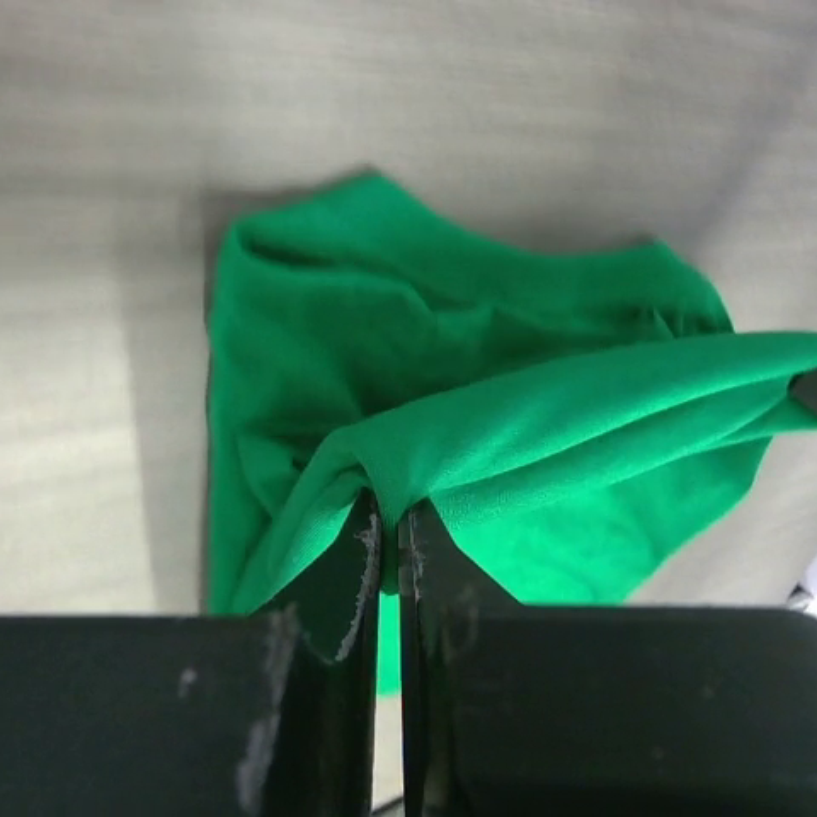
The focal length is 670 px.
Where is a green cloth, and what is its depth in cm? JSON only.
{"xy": [576, 404], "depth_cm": 17.0}
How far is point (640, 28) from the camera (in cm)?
20.3
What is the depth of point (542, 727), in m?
0.030
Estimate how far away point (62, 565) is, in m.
0.210
